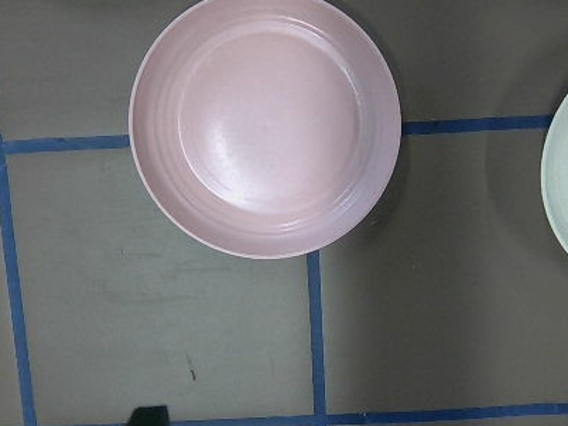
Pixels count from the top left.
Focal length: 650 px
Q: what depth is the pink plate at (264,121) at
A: 50.6 centimetres
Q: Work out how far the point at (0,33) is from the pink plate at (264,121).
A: 21.1 centimetres
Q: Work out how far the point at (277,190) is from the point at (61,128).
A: 17.5 centimetres
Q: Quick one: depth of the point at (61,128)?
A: 51.6 centimetres
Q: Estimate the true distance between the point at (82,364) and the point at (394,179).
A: 29.9 centimetres
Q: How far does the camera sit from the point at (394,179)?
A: 51.1 centimetres
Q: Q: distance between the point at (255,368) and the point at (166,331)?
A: 7.9 centimetres
